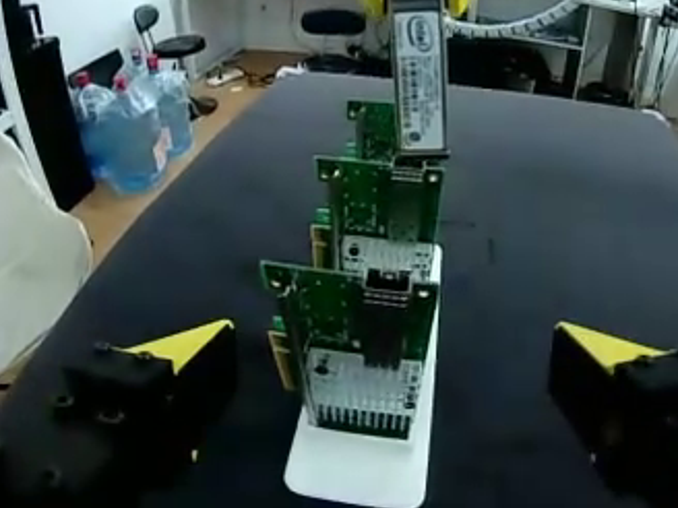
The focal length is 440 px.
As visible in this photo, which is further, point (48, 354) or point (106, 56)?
point (106, 56)

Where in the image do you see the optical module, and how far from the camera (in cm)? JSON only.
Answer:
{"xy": [420, 89], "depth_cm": 10.2}

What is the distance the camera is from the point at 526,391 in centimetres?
26.9

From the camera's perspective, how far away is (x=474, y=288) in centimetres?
34.4

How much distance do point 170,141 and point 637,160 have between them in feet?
6.241

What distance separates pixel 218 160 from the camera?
19.68 inches

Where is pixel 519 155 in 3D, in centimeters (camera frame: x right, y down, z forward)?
(22.4, -11.8, 49.7)

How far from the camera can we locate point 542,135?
21.05 inches

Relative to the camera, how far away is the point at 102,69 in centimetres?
200.8

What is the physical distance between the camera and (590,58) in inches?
89.98

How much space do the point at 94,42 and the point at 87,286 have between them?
2234 mm

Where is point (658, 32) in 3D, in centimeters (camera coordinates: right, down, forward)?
(188.4, -124.1, 180.3)

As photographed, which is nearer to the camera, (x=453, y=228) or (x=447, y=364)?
(x=447, y=364)

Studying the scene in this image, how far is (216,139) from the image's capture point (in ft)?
1.766

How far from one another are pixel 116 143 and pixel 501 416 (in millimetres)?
1837

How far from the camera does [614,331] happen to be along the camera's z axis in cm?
29.4

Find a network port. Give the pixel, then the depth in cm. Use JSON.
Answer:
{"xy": [387, 290], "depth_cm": 14.8}

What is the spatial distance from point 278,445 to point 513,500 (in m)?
0.144

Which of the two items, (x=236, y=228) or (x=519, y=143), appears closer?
(x=236, y=228)
